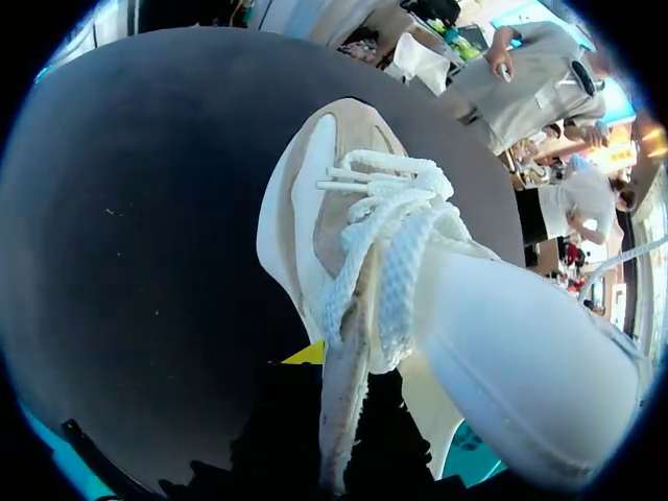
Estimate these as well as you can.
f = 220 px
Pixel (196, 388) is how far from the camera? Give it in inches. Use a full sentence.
In this image, the depth of pixel (196, 388) is roughly 5.4 inches.
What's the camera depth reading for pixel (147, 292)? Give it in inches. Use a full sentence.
The camera is separated from pixel (147, 292) by 5.2 inches.
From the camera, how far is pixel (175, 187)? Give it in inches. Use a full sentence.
The distance from the camera to pixel (175, 187) is 6.0 inches.
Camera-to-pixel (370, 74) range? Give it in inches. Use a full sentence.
The camera depth at pixel (370, 74) is 11.3 inches.
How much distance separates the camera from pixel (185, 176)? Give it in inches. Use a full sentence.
From the viewpoint of this photo, pixel (185, 176) is 6.2 inches away.
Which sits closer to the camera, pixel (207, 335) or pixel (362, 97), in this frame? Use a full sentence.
Between pixel (207, 335) and pixel (362, 97), the one more in the foreground is pixel (207, 335).
